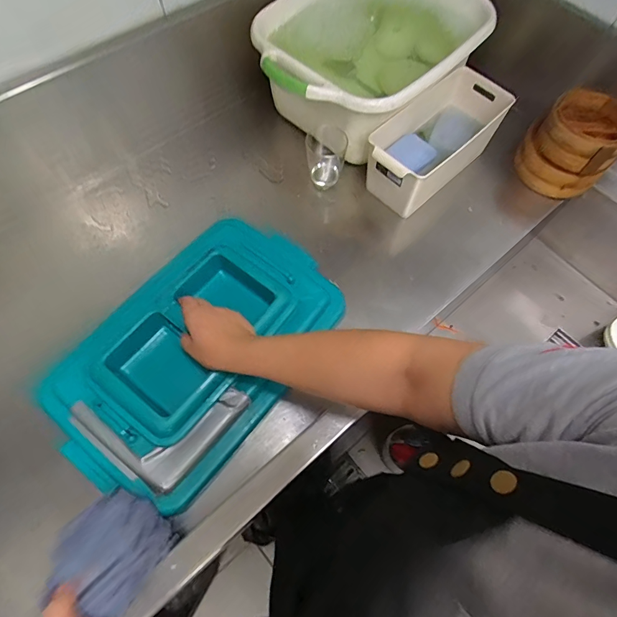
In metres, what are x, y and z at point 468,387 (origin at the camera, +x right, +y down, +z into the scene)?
(0.129, 0.063, 0.318)

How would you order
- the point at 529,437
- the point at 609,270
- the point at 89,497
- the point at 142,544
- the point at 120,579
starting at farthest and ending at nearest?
the point at 609,270 > the point at 89,497 > the point at 142,544 > the point at 120,579 > the point at 529,437

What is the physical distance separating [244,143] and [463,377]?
71.9cm

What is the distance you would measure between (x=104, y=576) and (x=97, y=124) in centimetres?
72.4

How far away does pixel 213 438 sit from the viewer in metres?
0.55

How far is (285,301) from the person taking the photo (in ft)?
1.99

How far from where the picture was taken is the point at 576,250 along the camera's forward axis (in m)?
0.94

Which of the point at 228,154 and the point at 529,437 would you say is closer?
the point at 529,437

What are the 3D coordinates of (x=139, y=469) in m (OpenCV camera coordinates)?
(-0.222, 0.212, 0.523)

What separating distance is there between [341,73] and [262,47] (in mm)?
200

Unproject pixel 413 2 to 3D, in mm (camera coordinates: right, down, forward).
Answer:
(223, -652, 841)

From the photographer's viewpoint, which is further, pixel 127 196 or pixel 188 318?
pixel 127 196

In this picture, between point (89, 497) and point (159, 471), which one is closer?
point (159, 471)

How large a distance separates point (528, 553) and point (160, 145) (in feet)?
2.81

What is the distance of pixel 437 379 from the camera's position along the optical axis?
14.73 inches

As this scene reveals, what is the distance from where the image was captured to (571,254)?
0.95 m

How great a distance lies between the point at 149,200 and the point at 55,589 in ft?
2.04

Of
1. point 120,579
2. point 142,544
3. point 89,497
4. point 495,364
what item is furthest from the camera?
point 89,497

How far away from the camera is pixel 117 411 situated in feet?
1.75

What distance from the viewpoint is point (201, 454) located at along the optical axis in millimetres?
543

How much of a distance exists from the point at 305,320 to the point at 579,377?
0.40 meters

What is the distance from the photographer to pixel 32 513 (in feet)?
1.95

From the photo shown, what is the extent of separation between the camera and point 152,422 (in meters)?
0.52
